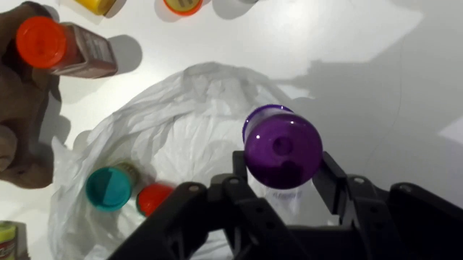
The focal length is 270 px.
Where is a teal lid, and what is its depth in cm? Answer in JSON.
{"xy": [108, 187], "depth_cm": 30.7}
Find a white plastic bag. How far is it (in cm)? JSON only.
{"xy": [174, 130], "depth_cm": 34.9}
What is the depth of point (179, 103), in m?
0.32
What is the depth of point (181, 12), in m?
0.33
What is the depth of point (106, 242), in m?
0.33
